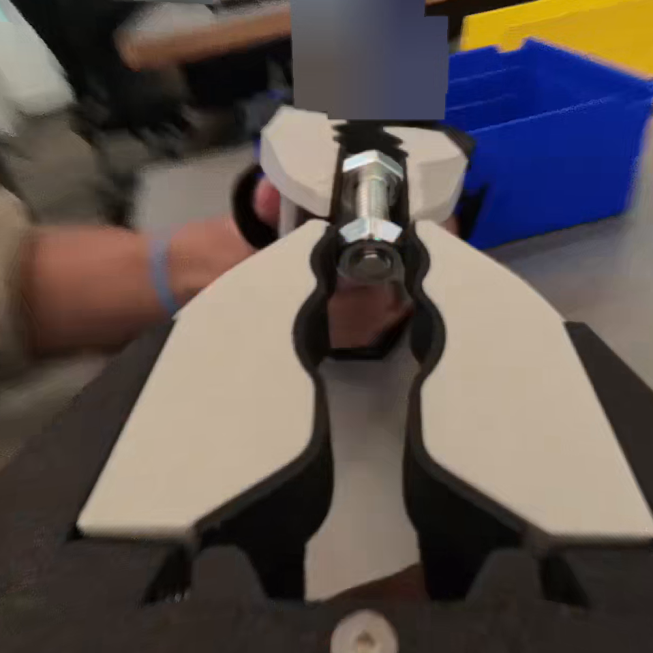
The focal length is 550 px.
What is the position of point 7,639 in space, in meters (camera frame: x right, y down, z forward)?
(-0.030, 0.030, 0.060)

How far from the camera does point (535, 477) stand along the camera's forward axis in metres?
0.069

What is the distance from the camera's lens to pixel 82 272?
15.25 inches

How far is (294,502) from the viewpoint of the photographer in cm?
7.4

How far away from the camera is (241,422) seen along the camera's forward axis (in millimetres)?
79

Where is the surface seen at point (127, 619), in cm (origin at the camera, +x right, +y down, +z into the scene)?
(-1.8, 2.7, 5.6)

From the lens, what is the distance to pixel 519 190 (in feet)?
1.243

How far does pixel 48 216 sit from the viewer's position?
2791 mm

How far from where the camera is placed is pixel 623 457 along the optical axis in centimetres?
7.0

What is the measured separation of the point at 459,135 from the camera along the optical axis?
21.9 cm

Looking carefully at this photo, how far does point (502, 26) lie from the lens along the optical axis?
0.646 m

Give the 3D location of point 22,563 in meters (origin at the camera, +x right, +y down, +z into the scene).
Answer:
(-0.032, 0.025, 0.065)
